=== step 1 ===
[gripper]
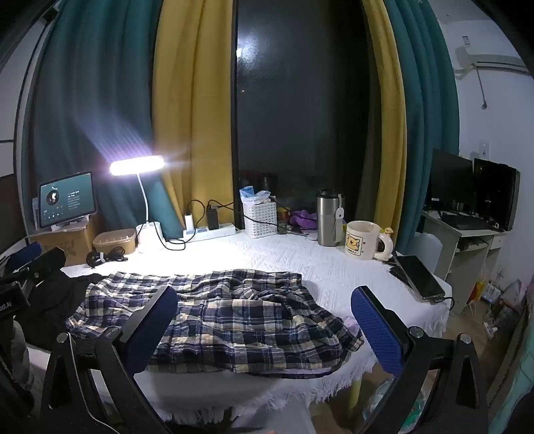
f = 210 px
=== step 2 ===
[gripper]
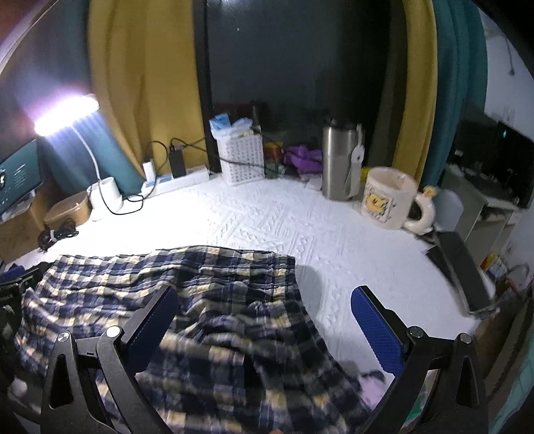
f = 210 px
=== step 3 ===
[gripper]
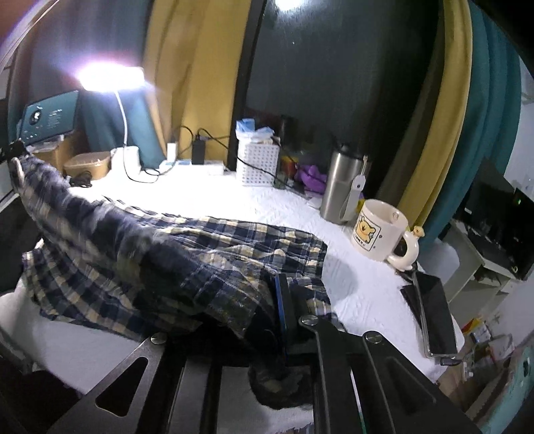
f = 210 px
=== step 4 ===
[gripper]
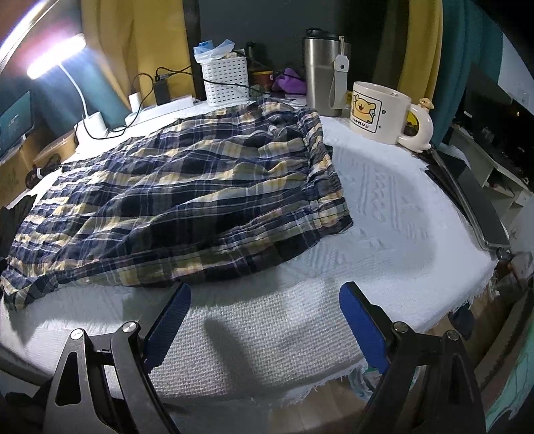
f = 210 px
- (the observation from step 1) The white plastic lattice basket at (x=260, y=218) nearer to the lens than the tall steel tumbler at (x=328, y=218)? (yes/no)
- no
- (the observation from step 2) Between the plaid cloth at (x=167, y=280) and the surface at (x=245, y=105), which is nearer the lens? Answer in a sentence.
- Of the surface at (x=245, y=105) and the plaid cloth at (x=167, y=280), the camera is closer to the plaid cloth at (x=167, y=280).
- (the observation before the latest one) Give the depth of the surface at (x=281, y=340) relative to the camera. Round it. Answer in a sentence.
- The camera is separated from the surface at (x=281, y=340) by 0.07 m.
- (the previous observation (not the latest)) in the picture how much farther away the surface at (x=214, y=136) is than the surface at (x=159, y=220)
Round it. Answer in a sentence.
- Depth-wise, the surface at (x=214, y=136) exceeds the surface at (x=159, y=220) by 0.20 m.
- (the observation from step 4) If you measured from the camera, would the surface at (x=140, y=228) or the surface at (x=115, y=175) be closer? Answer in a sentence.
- Checking the surface at (x=140, y=228) against the surface at (x=115, y=175), the one with less depth is the surface at (x=140, y=228).
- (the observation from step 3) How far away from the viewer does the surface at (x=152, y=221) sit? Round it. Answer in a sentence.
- The estimated depth of the surface at (x=152, y=221) from the camera is 0.33 m.
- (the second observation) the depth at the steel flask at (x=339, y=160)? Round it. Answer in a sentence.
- The steel flask at (x=339, y=160) sits 0.35 m from the camera.
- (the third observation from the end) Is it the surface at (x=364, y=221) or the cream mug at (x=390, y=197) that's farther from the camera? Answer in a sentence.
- Of the pair the surface at (x=364, y=221) and the cream mug at (x=390, y=197), the one farther out is the surface at (x=364, y=221).
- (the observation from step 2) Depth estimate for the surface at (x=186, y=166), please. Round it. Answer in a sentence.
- The z-distance from the camera to the surface at (x=186, y=166) is 0.52 m.
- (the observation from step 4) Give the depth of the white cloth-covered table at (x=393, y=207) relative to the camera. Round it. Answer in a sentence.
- Relative to the camera, the white cloth-covered table at (x=393, y=207) sits at a depth of 0.17 m.
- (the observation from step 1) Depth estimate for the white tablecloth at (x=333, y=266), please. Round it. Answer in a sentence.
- The distance between the lens and the white tablecloth at (x=333, y=266) is 0.49 m.
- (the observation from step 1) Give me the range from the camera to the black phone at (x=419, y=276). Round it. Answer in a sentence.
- The camera's distance to the black phone at (x=419, y=276) comes out to 0.37 m.
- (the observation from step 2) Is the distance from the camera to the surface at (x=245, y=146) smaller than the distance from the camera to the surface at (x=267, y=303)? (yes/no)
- no
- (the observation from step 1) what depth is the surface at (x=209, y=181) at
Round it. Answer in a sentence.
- In camera coordinates, the surface at (x=209, y=181) has a depth of 0.68 m.
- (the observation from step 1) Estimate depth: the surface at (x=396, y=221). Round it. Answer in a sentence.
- The camera sees the surface at (x=396, y=221) at a depth of 0.78 m.
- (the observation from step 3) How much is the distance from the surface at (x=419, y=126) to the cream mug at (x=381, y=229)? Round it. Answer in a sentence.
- The segment joining the surface at (x=419, y=126) and the cream mug at (x=381, y=229) has a length of 0.51 m.
